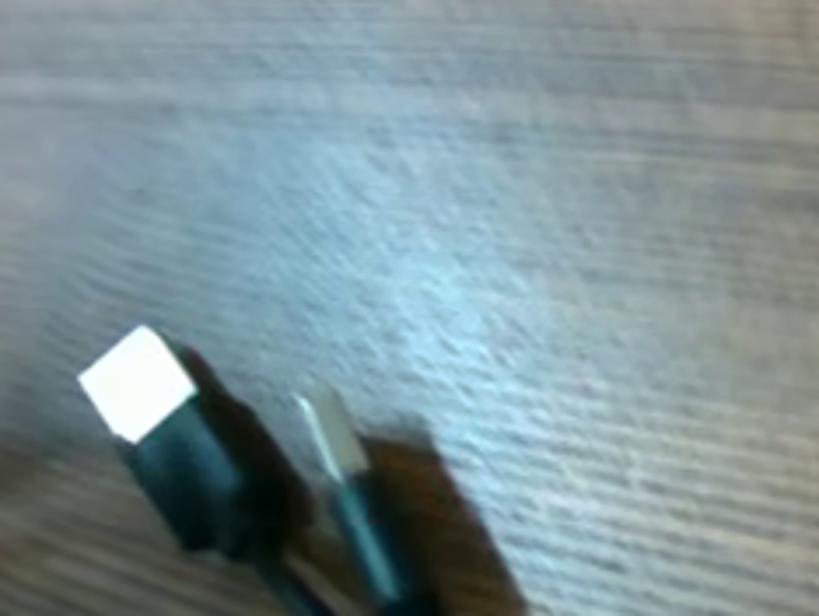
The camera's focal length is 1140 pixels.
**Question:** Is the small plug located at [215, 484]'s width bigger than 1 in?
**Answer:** No

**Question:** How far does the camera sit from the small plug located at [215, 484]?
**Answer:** The small plug located at [215, 484] sits about 0.139 m away.

